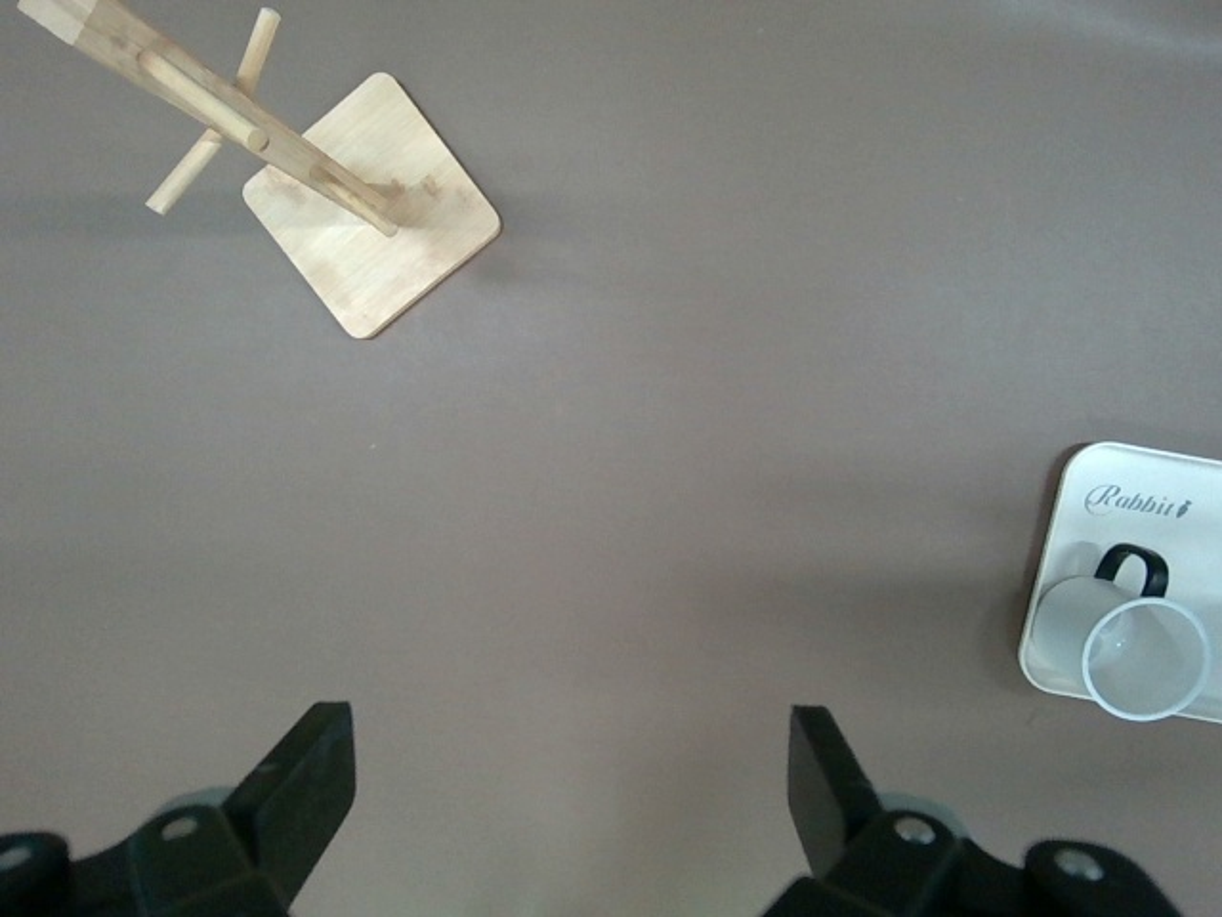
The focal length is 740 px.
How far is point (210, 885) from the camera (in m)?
0.089
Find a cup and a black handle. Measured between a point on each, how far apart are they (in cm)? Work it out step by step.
Cup: pixel (1135, 650), depth ≈ 61.0 cm
Black handle: pixel (1156, 568), depth ≈ 56.3 cm
Offset across the image ≈ 7.7 cm
Depth offset = 61.0 - 56.3 = 4.7 cm
Total distance = sqrt(offset across the image^2 + depth offset^2) = sqrt(7.7^2 + 4.7^2) = 9.0 cm
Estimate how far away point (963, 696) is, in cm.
64.7
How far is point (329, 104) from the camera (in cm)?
61.2
